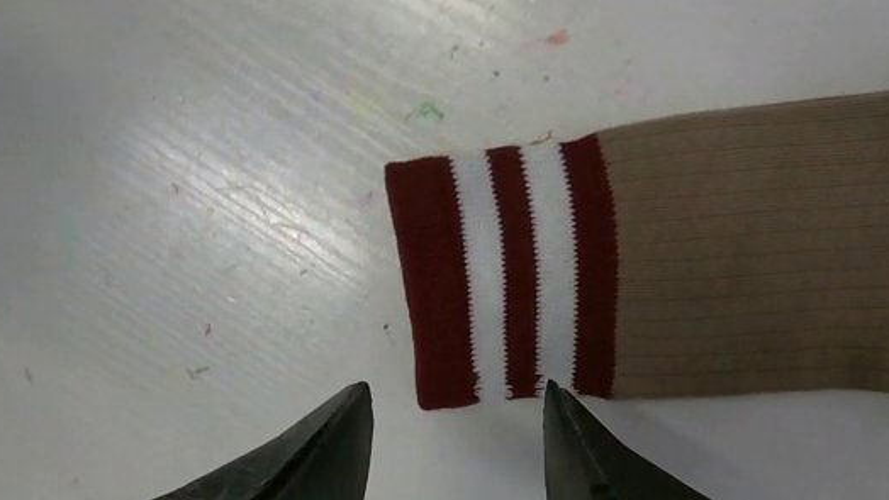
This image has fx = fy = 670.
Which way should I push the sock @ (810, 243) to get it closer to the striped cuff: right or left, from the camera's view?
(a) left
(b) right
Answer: (a)
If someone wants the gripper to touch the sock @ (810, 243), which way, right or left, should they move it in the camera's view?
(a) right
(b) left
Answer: (a)
